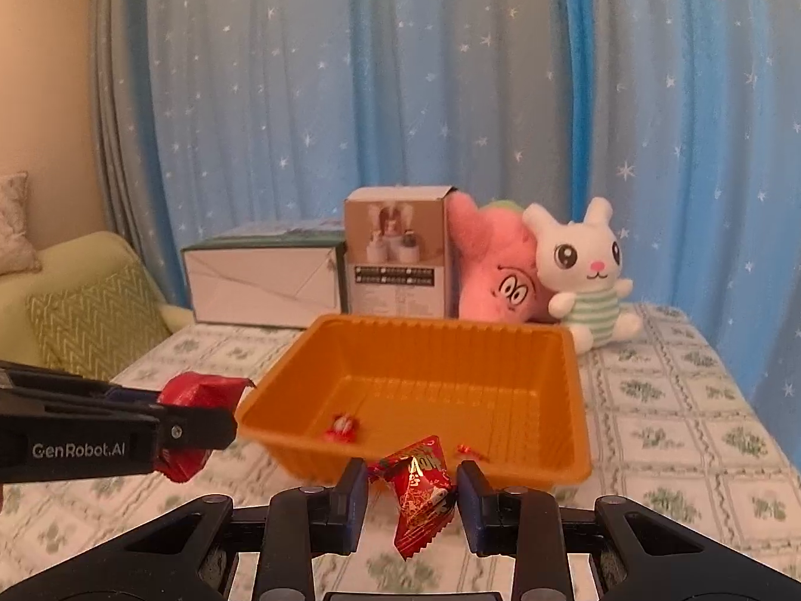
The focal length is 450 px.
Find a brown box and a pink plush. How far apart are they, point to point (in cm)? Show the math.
Brown box: at (398, 246), depth ≈ 56.0 cm
Pink plush: at (501, 289), depth ≈ 55.0 cm
Difference across the image ≈ 14.1 cm
Depth difference = 56.0 - 55.0 = 1.0 cm
Distance = √(difference across the image² + depth difference²) = √(14.1² + 1.0²) = 14.1 cm
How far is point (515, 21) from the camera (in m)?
0.532
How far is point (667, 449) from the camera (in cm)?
36.2
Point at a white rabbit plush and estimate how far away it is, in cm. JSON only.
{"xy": [577, 256], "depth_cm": 48.9}
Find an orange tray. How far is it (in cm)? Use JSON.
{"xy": [501, 391], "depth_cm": 45.9}
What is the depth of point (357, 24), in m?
0.725
